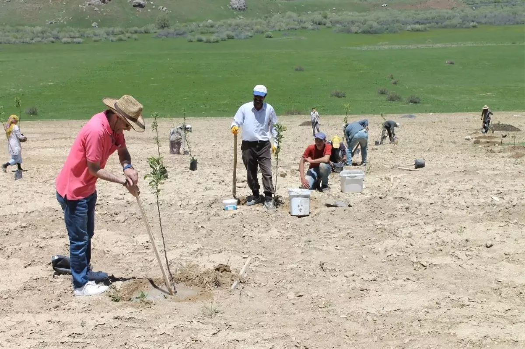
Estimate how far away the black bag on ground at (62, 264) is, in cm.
805.5
